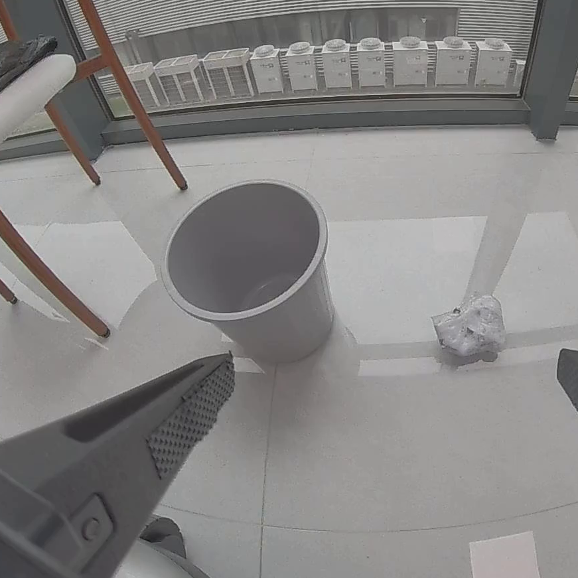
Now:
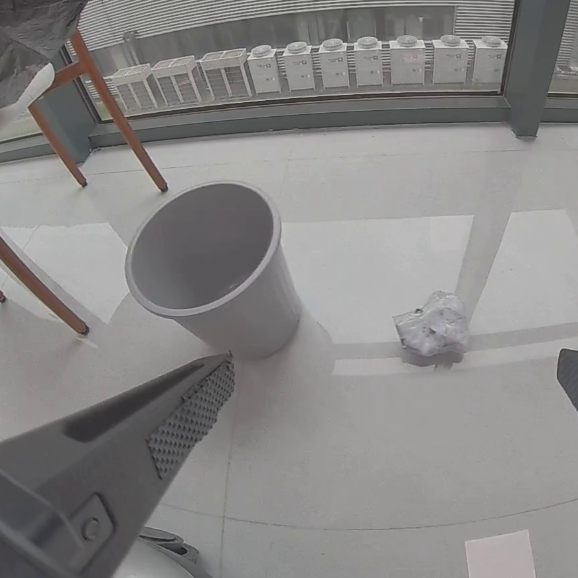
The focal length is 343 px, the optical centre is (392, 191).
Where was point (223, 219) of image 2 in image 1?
[257, 219]
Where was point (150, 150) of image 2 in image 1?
[169, 147]
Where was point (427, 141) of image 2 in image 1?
[448, 142]
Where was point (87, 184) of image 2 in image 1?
[100, 182]
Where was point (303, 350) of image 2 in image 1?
[333, 351]
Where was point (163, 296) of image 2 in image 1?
[202, 299]
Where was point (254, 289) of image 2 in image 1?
[303, 291]
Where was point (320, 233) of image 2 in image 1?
[348, 234]
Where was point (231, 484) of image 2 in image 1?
[268, 489]
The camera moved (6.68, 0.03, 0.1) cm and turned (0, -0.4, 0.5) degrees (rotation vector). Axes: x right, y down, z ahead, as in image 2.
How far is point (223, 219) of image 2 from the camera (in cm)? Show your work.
Match in image 1: (257, 219)
Lens distortion: too large to triangulate
Depth ~ 53.7 cm
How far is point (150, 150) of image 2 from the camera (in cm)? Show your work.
Match in image 1: (169, 147)
Lens distortion: too large to triangulate
Depth ~ 95.6 cm
